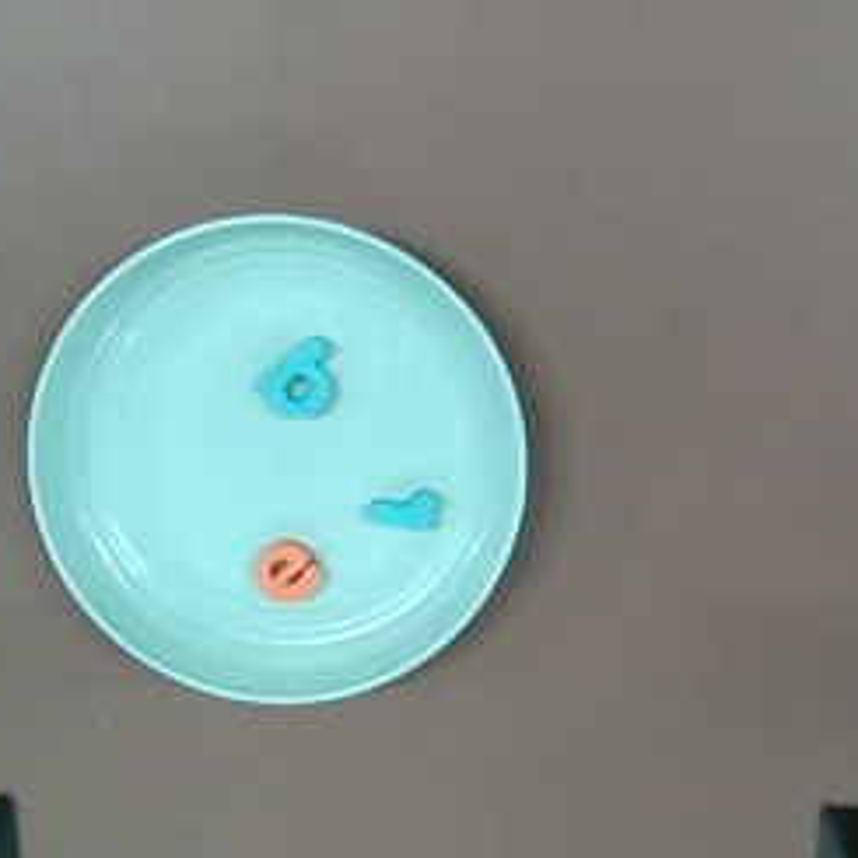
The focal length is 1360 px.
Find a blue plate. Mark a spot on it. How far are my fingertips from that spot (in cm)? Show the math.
Where the fingertips would meet: pixel (430, 835), depth ≈ 16.4 cm
Blue plate: pixel (274, 421), depth ≈ 55.5 cm
Ahead = object depth - fingertip depth = 55.5 - 16.4 = 39.1 cm
Right of the fingertips ≈ -8.9 cm
Down from the fingertips ≈ -2.7 cm
Total distance = √(ahead² + right² + down²) = √(39.1² + (-8.9)² + (-2.7)²) = 40.2 cm
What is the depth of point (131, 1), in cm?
53.8
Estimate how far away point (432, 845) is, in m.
0.59
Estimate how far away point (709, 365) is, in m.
0.55
